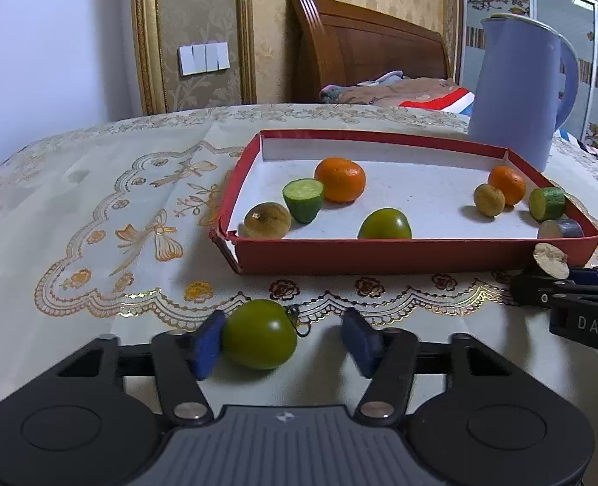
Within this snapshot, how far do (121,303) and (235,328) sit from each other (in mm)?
87

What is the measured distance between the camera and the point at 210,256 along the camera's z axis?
0.213 metres

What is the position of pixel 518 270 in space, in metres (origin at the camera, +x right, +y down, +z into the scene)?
(0.169, 0.022, 0.201)

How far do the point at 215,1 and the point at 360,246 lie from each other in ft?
3.193

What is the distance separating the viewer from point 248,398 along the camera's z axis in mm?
133

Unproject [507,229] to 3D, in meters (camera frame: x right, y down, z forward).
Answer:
(0.190, -0.012, 0.244)

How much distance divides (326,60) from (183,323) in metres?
1.218

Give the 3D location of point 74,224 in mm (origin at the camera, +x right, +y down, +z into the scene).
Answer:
(-211, -18, 245)

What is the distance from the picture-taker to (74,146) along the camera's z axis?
442 mm

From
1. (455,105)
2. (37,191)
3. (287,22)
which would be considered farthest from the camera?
(455,105)

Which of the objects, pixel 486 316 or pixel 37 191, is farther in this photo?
pixel 37 191

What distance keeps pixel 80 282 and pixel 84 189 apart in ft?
0.568

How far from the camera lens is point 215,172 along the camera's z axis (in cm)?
32.4

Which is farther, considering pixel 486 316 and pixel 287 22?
pixel 287 22

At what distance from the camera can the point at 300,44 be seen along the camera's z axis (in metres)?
1.101

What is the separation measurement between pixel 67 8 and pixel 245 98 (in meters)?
0.677

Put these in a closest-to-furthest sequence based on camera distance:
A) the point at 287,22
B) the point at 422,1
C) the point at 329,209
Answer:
the point at 329,209, the point at 287,22, the point at 422,1

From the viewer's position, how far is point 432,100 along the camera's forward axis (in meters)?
1.232

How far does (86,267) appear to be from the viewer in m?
0.199

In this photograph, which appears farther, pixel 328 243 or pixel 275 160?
pixel 275 160

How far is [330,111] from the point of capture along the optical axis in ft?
1.796

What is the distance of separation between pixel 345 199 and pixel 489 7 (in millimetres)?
3838

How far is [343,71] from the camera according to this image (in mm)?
1192
